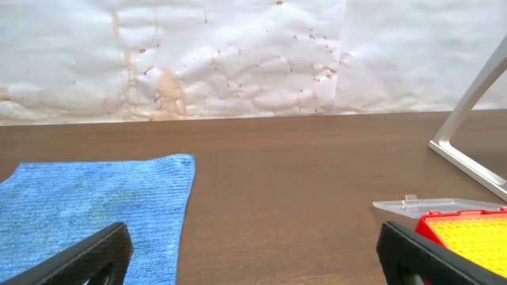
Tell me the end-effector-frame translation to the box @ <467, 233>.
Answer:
Right: 20.8 cm, then down: 11.7 cm, then forward: 12.7 cm
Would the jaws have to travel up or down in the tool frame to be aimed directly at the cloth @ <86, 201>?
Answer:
Down
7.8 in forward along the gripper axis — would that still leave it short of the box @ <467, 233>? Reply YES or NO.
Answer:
NO
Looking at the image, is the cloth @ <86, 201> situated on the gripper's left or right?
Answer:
Left
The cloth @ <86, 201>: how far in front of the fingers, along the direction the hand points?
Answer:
20.2 cm
